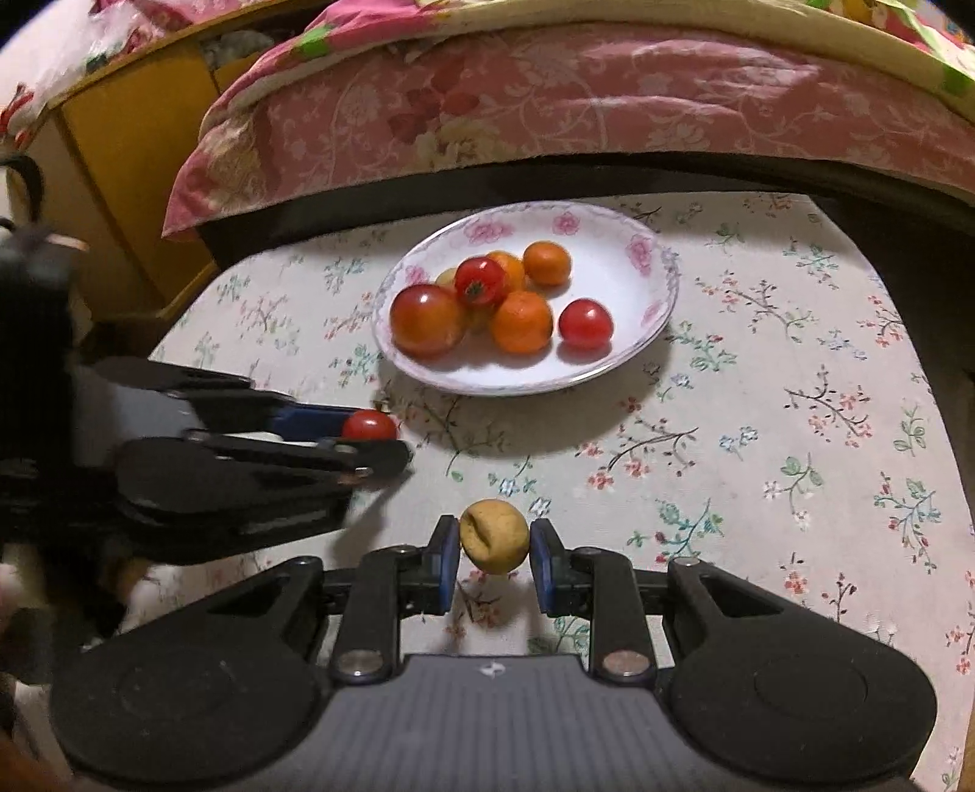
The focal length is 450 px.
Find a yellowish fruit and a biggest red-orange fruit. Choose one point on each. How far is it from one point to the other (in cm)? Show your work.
Yellowish fruit: pixel (492, 526), depth ≈ 13.5 cm
Biggest red-orange fruit: pixel (428, 323), depth ≈ 23.0 cm
Difference across the image ≈ 8.9 cm
Depth difference = 23.0 - 13.5 = 9.5 cm
Total distance = √(difference across the image² + depth difference²) = √(8.9² + 9.5²) = 13.0 cm
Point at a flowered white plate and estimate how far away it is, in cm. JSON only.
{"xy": [621, 265], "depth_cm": 27.4}
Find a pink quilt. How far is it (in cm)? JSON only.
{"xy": [604, 86], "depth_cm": 25.5}
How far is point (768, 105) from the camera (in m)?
0.218
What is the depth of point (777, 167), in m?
0.253
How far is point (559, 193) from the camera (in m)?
0.327
